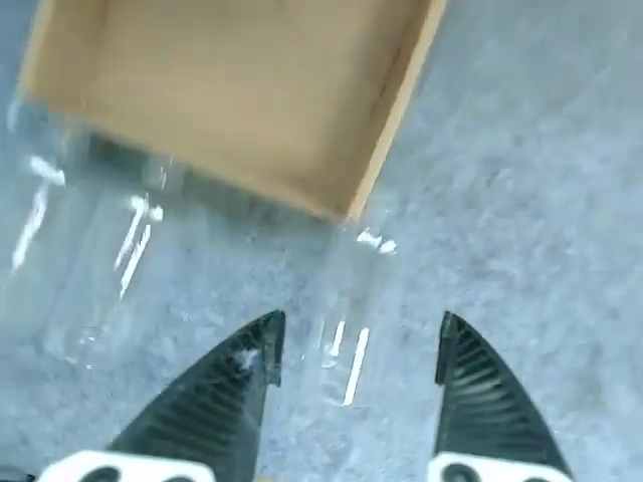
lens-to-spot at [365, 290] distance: 25.0 cm.
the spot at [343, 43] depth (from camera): 22.8 cm.
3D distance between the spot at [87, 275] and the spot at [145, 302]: 3.3 cm.
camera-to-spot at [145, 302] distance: 24.9 cm.
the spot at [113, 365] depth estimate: 25.5 cm.
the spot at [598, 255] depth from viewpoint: 24.9 cm.
